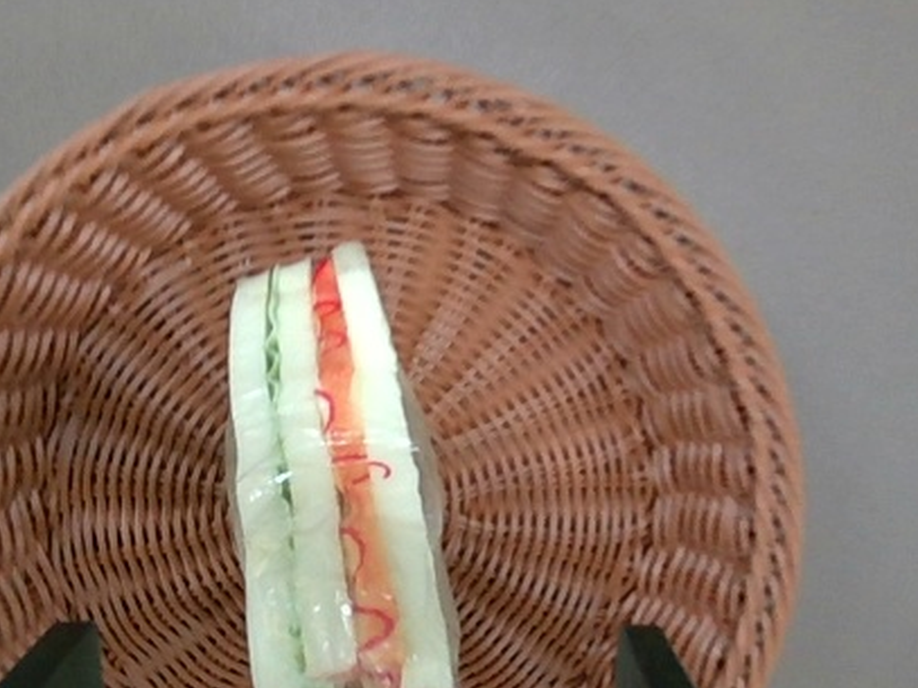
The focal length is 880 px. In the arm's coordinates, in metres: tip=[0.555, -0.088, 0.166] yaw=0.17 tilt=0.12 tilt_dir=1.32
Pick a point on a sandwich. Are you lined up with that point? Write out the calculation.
Sandwich: pixel (339, 513)
Where the gripper would land: (369, 563)
Offset right in the image ~ -0.007 m
Offset up in the image ~ 0.012 m
Image right, in the arm's axes = (cos(yaw), sin(yaw)) = (cos(0.17), sin(0.17)) = (0.986, 0.169)
Image up, in the arm's axes = (-sin(yaw), cos(yaw)) = (-0.169, 0.986)
Move = offset right * image right + offset up * image up = -0.007 * (0.986, 0.169) + 0.012 * (-0.169, 0.986) = (-0.009, 0.011) m
Target = tip + move = (0.555, -0.088) + (-0.009, 0.011) = (0.546, -0.077) m
Distance to move = sqrt((-0.009)**2 + 0.011**2) = 0.014 m
Lined up (within 0.02 m)? 0.014 < 0.02, so yes
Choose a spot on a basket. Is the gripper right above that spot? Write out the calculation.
Basket: pixel (652, 373)
Where the gripper would land: (369, 563)
Offset right in the image ~ 0.099 m
Offset up in the image ~ 0.038 m
Image right, in the arm's axes = (cos(yaw), sin(yaw)) = (cos(0.17), sin(0.17)) = (0.986, 0.169)
Image up, in the arm's axes = (-sin(yaw), cos(yaw)) = (-0.169, 0.986)
Move = offset right * image right + offset up * image up = 0.099 * (0.986, 0.169) + 0.038 * (-0.169, 0.986) = (0.091, 0.054) m
Target = tip + move = (0.555, -0.088) + (0.091, 0.054) = (0.646, -0.034) m
Distance to move = sqrt(0.091**2 + 0.054**2) = 0.106 m
Lined up (within 0.02 m)? 0.106 >= 0.02, so no
